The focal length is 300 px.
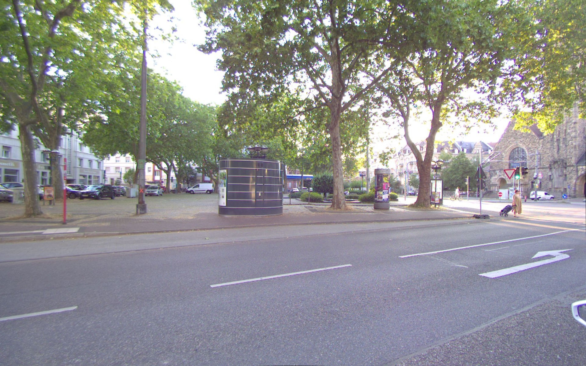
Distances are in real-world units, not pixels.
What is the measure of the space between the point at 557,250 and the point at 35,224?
15.7m

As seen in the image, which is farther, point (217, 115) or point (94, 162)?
point (94, 162)

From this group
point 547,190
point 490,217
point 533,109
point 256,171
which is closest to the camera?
point 256,171

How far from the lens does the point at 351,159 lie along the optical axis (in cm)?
5970

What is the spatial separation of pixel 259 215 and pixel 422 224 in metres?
7.55

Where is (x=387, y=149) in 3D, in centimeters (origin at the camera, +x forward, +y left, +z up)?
(3089, -944, 353)

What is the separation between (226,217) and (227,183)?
63.8 inches

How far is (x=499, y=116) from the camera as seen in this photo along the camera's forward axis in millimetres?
24913

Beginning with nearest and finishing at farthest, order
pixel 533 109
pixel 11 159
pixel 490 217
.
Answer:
pixel 490 217 < pixel 533 109 < pixel 11 159

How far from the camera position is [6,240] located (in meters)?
8.74

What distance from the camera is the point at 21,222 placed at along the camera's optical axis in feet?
35.9

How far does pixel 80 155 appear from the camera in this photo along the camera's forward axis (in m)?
61.0

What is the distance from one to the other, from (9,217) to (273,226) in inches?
421

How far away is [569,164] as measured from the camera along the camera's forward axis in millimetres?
60589

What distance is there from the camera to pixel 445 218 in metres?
15.8

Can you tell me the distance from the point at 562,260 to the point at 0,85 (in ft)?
58.8

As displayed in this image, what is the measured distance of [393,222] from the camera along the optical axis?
1413cm

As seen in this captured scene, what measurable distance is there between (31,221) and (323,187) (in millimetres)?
31376

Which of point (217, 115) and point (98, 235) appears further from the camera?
point (217, 115)

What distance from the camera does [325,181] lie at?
1549 inches

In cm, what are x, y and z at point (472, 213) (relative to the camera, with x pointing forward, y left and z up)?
(1742, -1030, -159)

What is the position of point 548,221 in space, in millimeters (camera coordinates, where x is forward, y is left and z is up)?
(14386, -12108, -1655)

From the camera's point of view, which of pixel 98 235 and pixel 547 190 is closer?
pixel 98 235
